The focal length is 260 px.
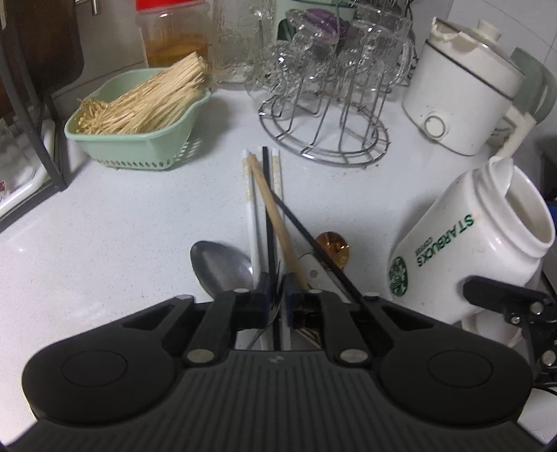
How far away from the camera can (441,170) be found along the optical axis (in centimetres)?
30.0

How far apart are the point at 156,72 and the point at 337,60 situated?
8.52 inches

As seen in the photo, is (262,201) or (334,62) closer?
(262,201)

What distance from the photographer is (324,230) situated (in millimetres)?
222

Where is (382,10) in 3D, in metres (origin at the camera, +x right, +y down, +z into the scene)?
(0.154, -0.305, 0.266)

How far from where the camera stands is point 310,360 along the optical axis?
2.31 inches

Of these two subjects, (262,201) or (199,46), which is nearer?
(262,201)

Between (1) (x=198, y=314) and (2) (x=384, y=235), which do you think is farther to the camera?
(2) (x=384, y=235)

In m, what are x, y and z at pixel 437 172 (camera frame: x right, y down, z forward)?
(0.212, -0.062, 0.295)

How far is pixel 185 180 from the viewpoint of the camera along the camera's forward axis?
0.236 meters

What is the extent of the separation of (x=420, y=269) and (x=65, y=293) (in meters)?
0.270

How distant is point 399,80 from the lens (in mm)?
325

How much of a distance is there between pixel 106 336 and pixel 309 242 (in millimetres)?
169

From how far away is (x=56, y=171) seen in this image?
0.195 meters

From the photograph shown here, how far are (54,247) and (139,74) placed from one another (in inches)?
8.62

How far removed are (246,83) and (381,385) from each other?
37.5 cm

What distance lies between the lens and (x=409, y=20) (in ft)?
0.900

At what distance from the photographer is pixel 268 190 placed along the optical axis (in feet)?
0.728

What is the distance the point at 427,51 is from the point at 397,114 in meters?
0.121

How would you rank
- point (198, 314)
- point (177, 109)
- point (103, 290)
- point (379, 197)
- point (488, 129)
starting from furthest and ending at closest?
point (488, 129) → point (379, 197) → point (177, 109) → point (103, 290) → point (198, 314)

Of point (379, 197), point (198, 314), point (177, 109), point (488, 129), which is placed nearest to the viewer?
point (198, 314)

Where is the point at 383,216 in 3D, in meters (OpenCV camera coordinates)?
(0.103, -0.003, 0.239)

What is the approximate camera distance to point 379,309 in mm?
84
